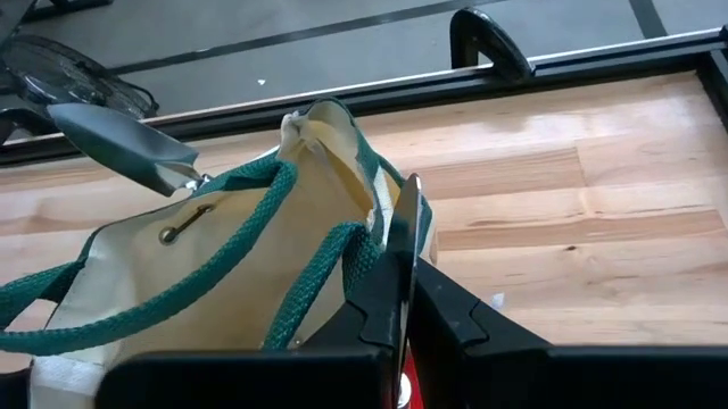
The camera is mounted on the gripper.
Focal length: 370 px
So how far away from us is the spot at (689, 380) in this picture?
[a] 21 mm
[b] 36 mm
b
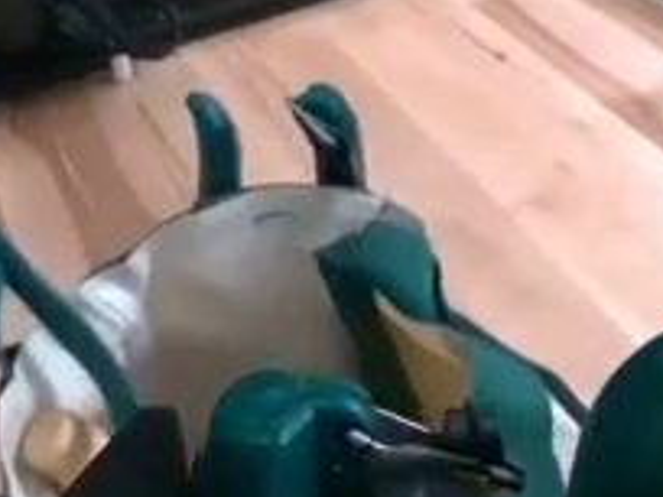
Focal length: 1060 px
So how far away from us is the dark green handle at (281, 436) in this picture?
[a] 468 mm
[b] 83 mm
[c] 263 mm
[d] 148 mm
b
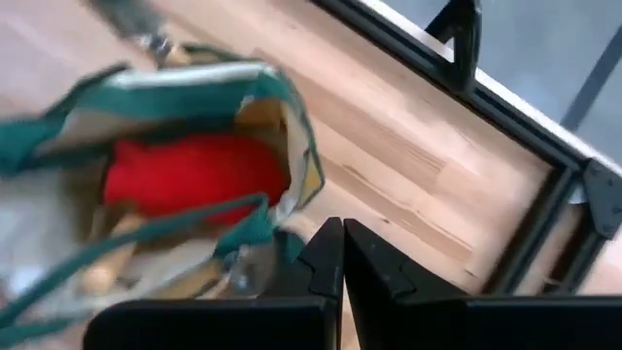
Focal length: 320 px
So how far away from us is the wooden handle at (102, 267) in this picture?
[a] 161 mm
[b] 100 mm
a
